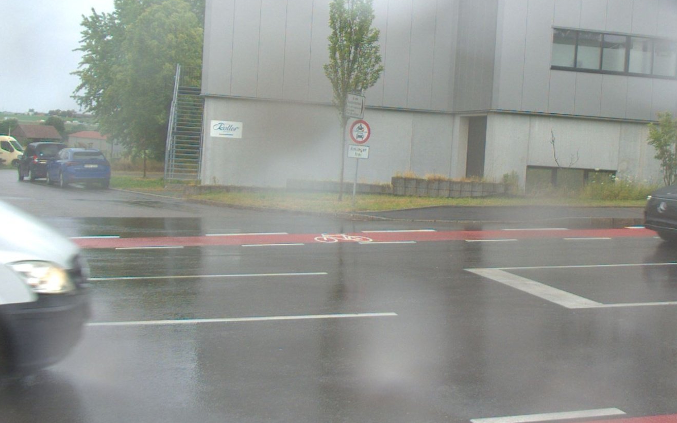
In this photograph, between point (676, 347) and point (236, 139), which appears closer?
point (676, 347)

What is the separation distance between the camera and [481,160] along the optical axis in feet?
104

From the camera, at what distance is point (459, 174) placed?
3333cm

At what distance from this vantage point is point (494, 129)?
29.0 m

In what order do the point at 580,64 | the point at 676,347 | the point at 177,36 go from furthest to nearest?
the point at 177,36 → the point at 580,64 → the point at 676,347

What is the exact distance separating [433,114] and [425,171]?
224 cm

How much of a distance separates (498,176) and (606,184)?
15.7 ft

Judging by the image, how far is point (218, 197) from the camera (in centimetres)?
2544

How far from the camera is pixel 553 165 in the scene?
2949 centimetres

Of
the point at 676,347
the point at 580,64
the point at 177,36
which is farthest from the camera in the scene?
the point at 177,36

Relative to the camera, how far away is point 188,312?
820 centimetres

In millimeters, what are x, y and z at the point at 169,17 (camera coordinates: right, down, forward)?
(-14156, -15509, 70326)

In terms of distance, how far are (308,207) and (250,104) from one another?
12.2m

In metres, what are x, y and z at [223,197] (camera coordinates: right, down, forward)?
(-3.37, -0.40, 24.73)

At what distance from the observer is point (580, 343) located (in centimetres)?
724

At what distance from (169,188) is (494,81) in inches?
522

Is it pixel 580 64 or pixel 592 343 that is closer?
pixel 592 343

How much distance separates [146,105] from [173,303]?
1290 inches

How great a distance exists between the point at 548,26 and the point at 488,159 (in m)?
4.98

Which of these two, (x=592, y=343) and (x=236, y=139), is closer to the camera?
(x=592, y=343)

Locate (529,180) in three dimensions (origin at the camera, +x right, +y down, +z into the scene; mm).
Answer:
(7630, -1176, 32872)

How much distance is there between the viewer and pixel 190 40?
60280 mm

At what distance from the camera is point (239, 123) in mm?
32636
